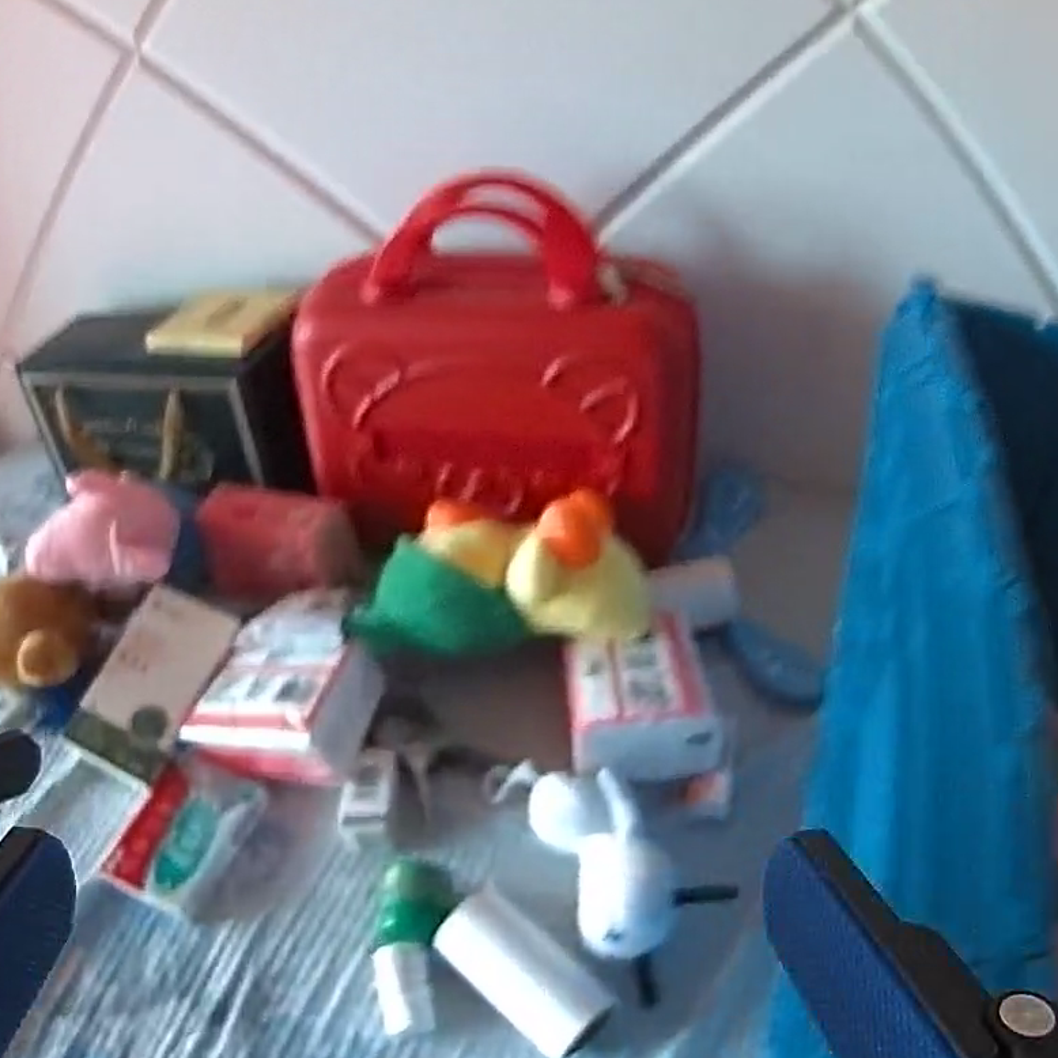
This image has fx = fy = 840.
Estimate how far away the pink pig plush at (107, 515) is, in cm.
61.0
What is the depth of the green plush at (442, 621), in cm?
55.0
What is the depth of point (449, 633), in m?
0.533
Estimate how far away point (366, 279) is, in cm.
56.7
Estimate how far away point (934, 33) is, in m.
0.418
